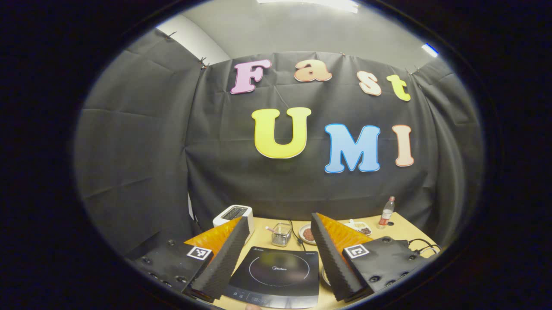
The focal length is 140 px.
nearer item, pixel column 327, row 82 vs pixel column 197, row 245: pixel column 197, row 245
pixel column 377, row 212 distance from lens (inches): 29
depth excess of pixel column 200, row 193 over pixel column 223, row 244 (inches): 32
